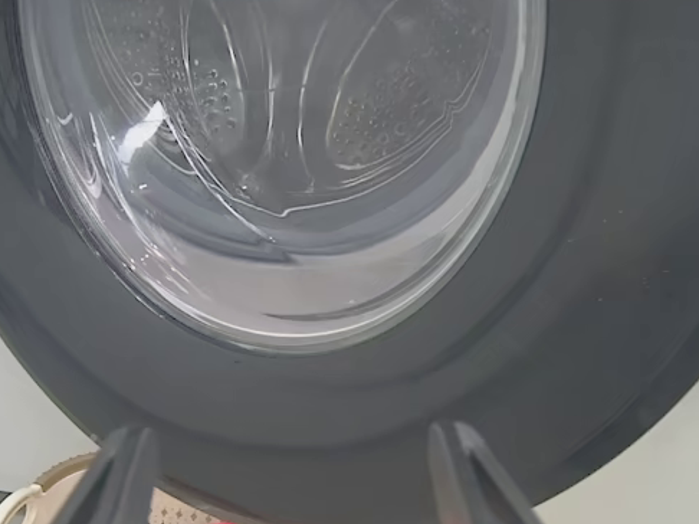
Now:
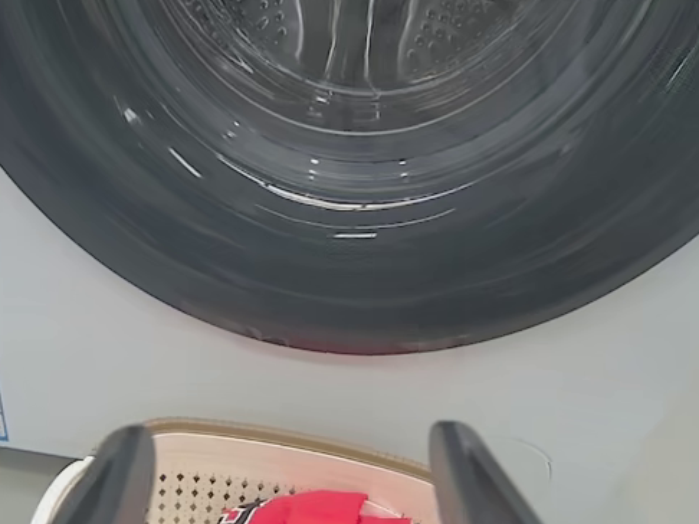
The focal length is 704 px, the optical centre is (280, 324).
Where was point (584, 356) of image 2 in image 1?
hidden
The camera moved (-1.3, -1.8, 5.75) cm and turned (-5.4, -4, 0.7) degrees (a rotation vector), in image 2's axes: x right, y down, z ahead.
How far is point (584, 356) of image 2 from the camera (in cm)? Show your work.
In image 1: hidden, so can't triangulate
Depth ≈ 47.8 cm
